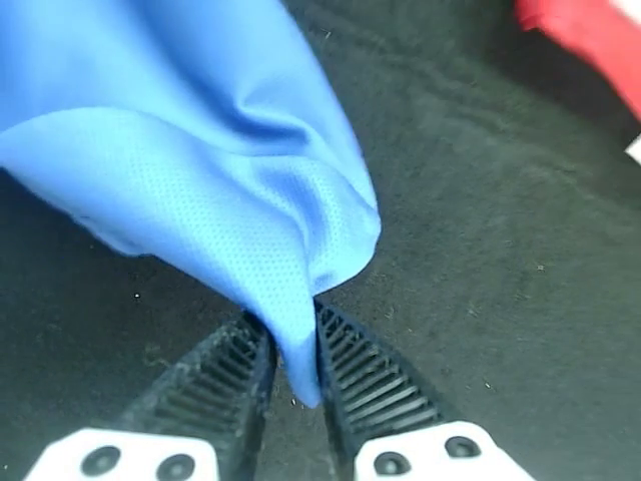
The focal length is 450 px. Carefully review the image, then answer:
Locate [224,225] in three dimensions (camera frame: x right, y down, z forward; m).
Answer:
(-0.023, -0.002, 0.115)

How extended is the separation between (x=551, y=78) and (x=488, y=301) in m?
0.100

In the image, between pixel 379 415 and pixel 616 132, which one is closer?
pixel 379 415

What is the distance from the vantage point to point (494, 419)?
230mm

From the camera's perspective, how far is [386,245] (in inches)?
7.95

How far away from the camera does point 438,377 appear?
221 mm

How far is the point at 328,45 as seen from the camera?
0.181 m

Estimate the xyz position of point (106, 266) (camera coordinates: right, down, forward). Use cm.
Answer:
(-8.9, 1.4, 19.5)

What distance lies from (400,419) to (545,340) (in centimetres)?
16.7

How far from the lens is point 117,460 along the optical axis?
72 millimetres

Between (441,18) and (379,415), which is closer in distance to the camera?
(379,415)

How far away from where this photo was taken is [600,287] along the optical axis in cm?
21.6

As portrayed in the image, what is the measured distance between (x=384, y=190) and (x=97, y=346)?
0.474 feet

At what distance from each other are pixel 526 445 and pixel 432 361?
7.5 centimetres

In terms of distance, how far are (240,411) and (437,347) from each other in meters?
0.149

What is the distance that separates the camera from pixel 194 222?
114 millimetres

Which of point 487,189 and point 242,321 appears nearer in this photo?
point 242,321

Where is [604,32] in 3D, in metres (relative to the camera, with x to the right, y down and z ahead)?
(0.100, -0.070, 0.157)

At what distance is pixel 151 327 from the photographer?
20.4 cm

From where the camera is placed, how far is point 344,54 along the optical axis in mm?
182

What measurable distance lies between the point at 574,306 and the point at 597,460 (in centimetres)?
9.7
